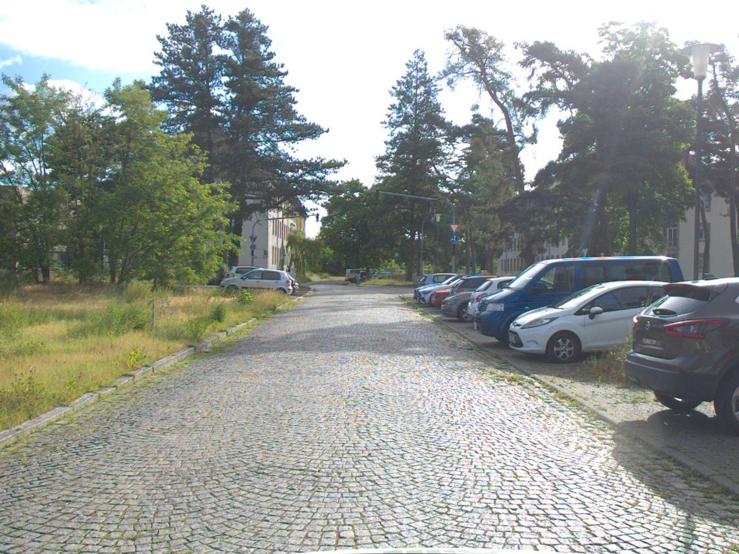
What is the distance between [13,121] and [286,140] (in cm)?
2689

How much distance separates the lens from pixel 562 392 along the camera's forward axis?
33.8 feet

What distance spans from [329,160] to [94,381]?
2048 inches

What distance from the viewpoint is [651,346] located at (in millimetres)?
8514

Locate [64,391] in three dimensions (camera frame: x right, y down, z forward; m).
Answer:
(-3.61, 1.29, 9.01)

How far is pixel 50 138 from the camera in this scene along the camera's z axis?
1541 inches

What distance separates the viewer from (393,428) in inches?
287

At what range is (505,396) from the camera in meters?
9.54

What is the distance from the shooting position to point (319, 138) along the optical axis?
204 feet

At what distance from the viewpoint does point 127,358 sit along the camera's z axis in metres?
11.8

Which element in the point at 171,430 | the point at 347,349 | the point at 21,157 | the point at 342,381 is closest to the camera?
the point at 171,430

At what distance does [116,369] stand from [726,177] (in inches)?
2773

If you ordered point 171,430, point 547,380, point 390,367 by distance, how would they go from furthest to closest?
point 390,367 > point 547,380 > point 171,430

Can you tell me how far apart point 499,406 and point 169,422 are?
3746mm

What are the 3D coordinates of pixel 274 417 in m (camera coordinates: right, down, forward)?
(-0.99, 1.40, 7.84)

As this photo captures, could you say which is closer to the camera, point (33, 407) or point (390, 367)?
point (33, 407)

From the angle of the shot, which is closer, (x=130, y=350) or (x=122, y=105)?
(x=130, y=350)

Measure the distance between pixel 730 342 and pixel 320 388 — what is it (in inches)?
198

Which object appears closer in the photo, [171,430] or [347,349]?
[171,430]

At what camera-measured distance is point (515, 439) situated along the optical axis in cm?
694

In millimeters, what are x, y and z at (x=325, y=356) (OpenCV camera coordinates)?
(-782, 1359, 13492)

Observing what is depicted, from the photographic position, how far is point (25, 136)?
120 feet

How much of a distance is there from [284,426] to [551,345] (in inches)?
311
